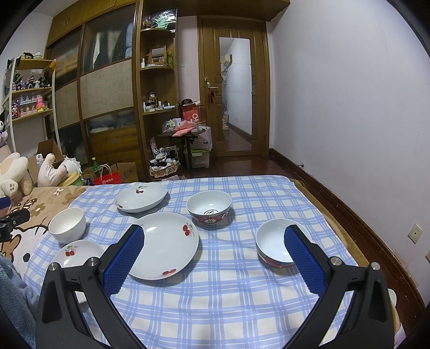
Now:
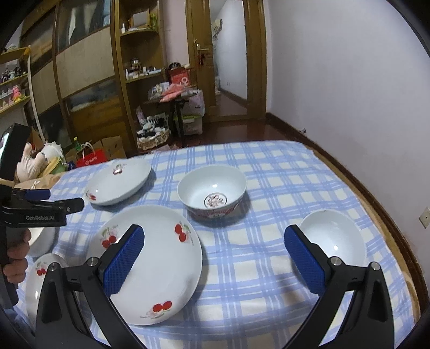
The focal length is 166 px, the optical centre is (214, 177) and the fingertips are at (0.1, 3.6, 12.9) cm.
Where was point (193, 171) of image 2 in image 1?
[197, 194]
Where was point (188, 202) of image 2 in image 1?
[192, 212]
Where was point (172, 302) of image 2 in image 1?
[176, 269]
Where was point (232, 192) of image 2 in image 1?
[221, 208]
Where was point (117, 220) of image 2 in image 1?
[139, 222]
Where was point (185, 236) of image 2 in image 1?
[189, 231]
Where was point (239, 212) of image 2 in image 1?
[226, 222]
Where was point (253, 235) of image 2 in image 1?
[233, 235]
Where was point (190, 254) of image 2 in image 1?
[191, 242]
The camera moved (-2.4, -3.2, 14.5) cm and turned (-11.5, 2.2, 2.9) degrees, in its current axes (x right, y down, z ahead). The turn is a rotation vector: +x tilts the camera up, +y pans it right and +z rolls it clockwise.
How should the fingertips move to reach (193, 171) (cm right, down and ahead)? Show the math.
Same point in image 1: (197, 194)
Lens distortion: small
With the camera's turn undone = (197, 194) rotated by (11.5, -2.2, -2.9) degrees = (191, 162)
Shift in y = 162 - 171 = -9 px, too small to triangulate
Depth by eye ≈ 30.4 cm
Right of the camera = (x - centre x) * depth / focal length = (193 - 214) * 30.4 / 166 = -3.8 cm
Down from the camera = (y - centre y) * depth / focal length = (171 - 177) * 30.4 / 166 = -1.1 cm
From the fingertips = (right, down, depth) - fingertips = (-3.8, -1.1, 30.4) - (0.1, 3.6, 12.9) = (-3.9, -4.7, 17.5) cm
Is that point where the fingertips would close? no
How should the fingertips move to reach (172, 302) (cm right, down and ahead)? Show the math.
Same point in image 1: (176, 269)
Lens distortion: too large to triangulate
Depth by eye ≈ 15.1 cm
Right of the camera ≈ -5.1 cm
Down from the camera ≈ 14.9 cm
From the fingertips = (right, down, depth) - fingertips = (-5.1, 14.9, 15.1) - (0.1, 3.6, 12.9) = (-5.2, 11.3, 2.2) cm
Is that point where the fingertips would close? no
